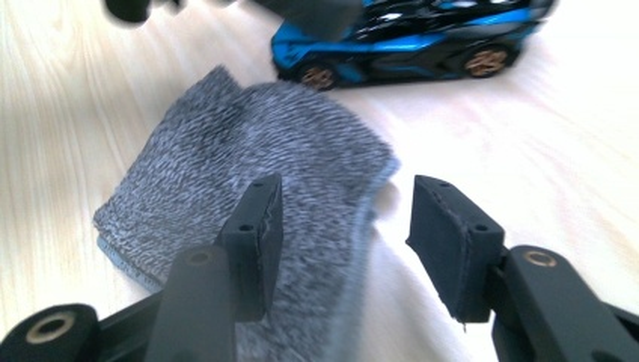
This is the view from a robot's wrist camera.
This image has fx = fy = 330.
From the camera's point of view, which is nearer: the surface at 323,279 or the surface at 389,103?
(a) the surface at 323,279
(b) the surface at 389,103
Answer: (a)
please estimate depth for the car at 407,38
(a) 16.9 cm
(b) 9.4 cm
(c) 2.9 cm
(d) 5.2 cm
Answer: (a)
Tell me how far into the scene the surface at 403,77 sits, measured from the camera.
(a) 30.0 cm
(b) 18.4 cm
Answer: (b)
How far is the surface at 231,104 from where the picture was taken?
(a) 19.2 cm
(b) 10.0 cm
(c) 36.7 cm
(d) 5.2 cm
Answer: (a)
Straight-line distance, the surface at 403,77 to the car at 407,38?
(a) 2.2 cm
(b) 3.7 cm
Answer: (a)
